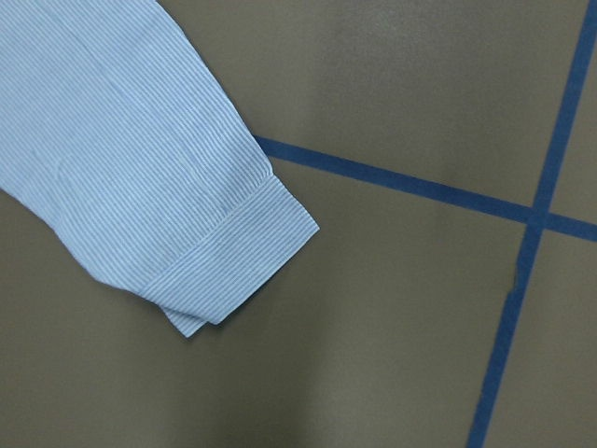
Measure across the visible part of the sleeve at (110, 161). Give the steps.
Physical span ~ 13.4 cm
Edges: (43, 219), (211, 77)
Apparent span = sqrt((211 - 43)**2 + (219 - 77)**2) = 220 px
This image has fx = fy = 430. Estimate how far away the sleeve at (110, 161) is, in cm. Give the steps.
Depth = focal length * physical span / apparent span = 430 * 13.4 / 220 = 26.2 cm
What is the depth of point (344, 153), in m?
0.258
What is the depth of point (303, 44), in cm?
25.8
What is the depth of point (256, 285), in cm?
25.6
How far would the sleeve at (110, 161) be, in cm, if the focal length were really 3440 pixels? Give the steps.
Depth = focal length * physical span / apparent span = 3440 * 13.4 / 220 = 209.5 cm
